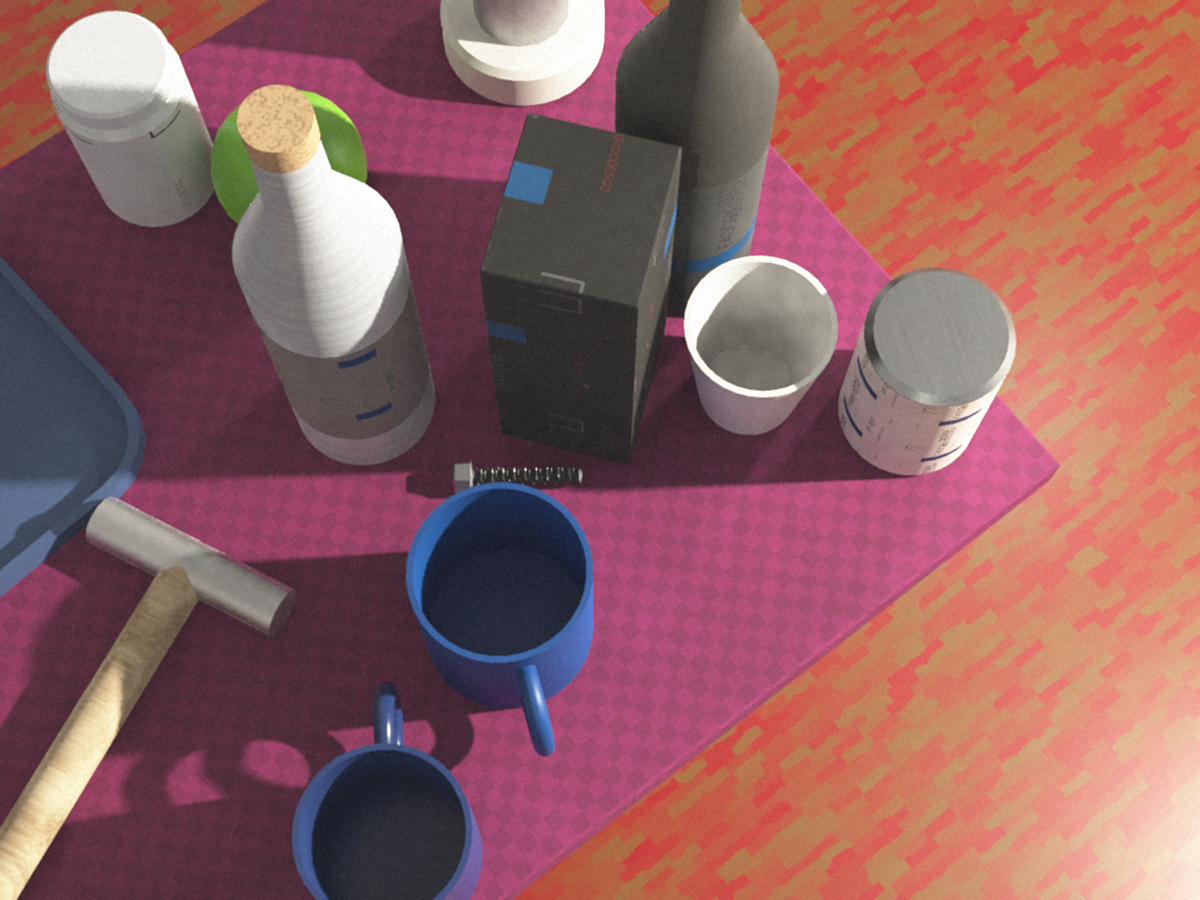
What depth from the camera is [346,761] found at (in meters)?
0.86

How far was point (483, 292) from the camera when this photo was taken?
0.82 metres

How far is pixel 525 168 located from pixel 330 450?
9.05 inches

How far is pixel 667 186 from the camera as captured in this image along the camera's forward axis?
818mm

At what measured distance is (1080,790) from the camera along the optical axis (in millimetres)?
1821

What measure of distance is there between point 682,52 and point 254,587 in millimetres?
349

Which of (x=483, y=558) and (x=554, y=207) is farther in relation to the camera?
(x=483, y=558)

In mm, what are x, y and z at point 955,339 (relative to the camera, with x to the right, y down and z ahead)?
(172, -54, 898)

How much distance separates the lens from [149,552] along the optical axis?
0.95 metres

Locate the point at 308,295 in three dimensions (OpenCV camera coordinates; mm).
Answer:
(-127, -67, 803)

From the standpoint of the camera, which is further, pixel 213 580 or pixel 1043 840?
pixel 1043 840

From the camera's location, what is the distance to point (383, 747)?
2.819 ft

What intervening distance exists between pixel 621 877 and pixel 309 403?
39.04 inches

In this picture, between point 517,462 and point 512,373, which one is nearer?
point 512,373

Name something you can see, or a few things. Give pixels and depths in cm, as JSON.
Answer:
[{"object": "hammer", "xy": [130, 665], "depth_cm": 92.9}, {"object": "cup", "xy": [758, 340], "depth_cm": 100.6}]

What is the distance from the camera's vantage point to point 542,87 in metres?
1.05

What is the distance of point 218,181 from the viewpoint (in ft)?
3.24

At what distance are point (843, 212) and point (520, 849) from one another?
1.24 metres
